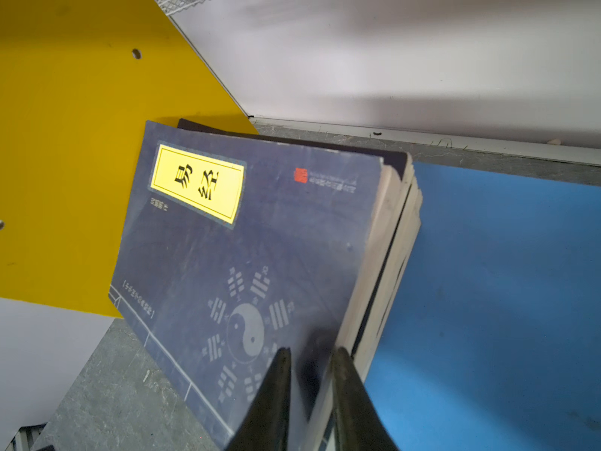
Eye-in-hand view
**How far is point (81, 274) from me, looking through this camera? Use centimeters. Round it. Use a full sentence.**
Point (81, 274) sits 18 cm from the camera.

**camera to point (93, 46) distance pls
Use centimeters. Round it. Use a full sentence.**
Point (93, 46) sits 16 cm from the camera.

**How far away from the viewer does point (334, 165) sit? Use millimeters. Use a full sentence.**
Relative to the camera, point (334, 165) sits at a depth of 99 mm.

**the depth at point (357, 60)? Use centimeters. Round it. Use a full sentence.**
From the lens, point (357, 60) is about 34 cm away.

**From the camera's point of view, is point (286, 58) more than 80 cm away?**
no

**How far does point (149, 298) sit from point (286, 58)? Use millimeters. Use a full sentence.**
The distance of point (286, 58) from point (149, 298) is about 388 mm.

